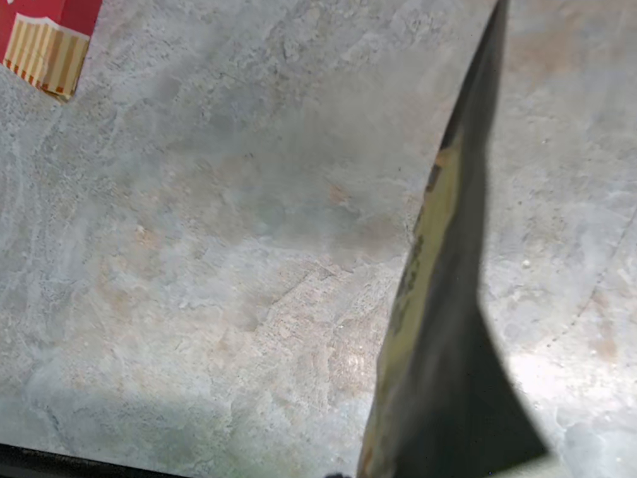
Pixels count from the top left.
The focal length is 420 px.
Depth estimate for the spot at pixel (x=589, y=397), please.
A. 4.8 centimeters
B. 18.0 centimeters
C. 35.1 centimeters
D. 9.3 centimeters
B
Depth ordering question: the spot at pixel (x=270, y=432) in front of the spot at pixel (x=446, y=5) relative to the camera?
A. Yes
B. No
B
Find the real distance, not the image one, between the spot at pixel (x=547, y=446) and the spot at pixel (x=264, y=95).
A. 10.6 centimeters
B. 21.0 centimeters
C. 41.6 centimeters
B
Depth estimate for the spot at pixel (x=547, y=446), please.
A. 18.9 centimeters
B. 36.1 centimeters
A
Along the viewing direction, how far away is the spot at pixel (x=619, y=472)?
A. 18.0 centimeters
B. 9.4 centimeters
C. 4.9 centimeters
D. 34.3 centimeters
A
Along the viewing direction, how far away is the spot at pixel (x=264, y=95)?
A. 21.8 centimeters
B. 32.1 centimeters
A
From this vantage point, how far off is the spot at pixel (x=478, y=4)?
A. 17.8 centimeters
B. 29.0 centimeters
A
